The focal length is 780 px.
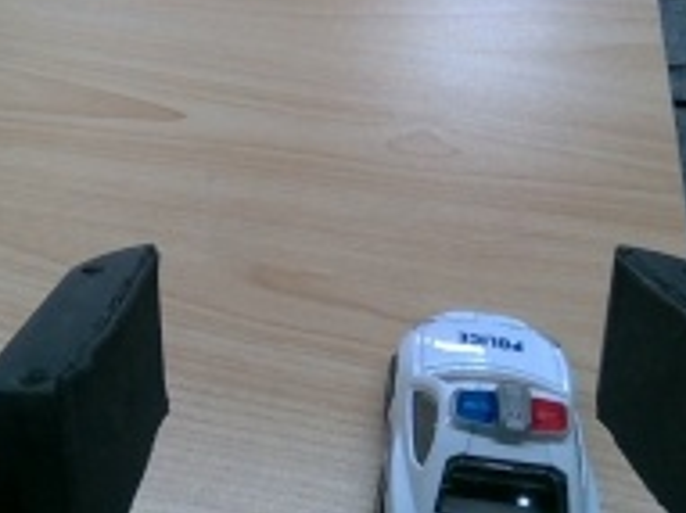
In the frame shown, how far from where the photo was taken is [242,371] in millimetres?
187

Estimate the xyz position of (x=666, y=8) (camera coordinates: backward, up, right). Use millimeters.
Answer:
(-1374, 431, 561)

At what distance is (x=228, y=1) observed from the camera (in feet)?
0.898

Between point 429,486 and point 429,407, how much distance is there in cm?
1.8

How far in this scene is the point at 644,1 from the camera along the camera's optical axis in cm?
29.0

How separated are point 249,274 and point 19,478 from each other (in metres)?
0.136

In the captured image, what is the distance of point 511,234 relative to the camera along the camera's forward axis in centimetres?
21.8

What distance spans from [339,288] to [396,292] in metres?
0.015

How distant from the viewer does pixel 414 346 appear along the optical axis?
17.1 cm

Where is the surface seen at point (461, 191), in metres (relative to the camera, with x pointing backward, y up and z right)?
(-0.226, 0.019, 0.034)

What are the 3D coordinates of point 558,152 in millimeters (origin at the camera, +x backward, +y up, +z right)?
(-239, 32, 65)

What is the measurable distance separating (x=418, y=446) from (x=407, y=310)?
55 mm

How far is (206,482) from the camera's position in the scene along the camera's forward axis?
0.170 metres

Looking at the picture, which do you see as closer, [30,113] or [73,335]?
[73,335]

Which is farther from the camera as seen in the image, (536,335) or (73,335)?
(536,335)

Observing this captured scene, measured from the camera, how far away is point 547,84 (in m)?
0.258

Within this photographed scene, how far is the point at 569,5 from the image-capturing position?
285 mm

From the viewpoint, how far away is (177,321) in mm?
194

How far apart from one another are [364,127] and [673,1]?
134.8cm

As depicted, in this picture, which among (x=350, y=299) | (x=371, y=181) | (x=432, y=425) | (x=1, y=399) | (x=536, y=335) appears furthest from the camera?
(x=371, y=181)

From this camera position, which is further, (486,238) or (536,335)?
(486,238)

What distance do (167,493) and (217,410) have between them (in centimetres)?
2.2

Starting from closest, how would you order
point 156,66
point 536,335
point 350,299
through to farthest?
point 536,335
point 350,299
point 156,66
